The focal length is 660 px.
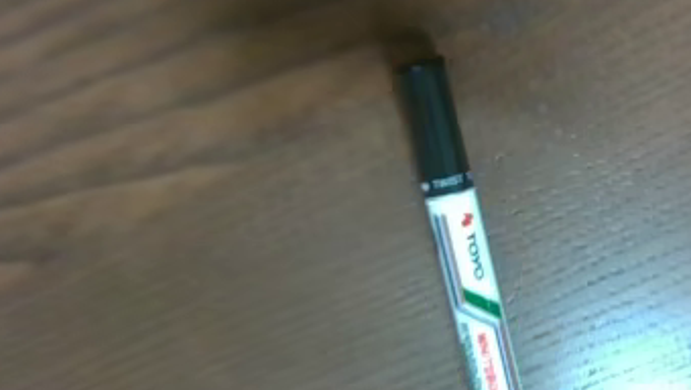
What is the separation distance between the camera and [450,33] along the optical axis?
0.193 meters

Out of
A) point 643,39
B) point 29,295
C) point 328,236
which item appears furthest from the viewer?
point 29,295

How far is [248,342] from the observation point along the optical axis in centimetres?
21.9

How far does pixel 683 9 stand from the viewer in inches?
7.00

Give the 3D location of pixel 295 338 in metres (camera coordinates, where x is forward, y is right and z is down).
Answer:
(0.215, -0.015, 0.046)

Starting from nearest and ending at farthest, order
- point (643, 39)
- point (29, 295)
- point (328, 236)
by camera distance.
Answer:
point (643, 39) → point (328, 236) → point (29, 295)

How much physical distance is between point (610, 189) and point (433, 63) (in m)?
0.065

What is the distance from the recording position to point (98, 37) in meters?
0.215

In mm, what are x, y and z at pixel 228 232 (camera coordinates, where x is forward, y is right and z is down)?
(215, -35, 12)

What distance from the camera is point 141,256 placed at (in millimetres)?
222

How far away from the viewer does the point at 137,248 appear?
22.2 centimetres

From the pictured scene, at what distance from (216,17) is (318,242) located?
2.87 inches

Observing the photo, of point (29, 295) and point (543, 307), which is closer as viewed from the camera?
point (543, 307)

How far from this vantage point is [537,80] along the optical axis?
0.620 feet

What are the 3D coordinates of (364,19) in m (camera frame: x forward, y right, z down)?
(0.197, 0.006, -0.051)

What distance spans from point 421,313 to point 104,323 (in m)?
0.103

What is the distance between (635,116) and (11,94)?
0.620 ft

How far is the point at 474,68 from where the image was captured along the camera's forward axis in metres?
0.192

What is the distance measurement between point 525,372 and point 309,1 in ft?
0.429

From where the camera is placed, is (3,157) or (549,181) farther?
(3,157)

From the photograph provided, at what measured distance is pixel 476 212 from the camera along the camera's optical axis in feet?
0.609

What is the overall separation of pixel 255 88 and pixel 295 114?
0.014m

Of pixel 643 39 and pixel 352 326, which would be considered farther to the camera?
pixel 352 326
